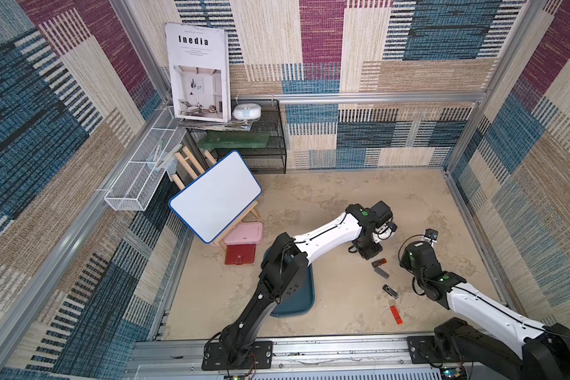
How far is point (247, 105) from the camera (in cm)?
94.7
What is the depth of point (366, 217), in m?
0.66
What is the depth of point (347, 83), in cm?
94.0
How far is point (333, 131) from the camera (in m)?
1.12
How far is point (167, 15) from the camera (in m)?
0.75
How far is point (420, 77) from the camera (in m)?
0.93
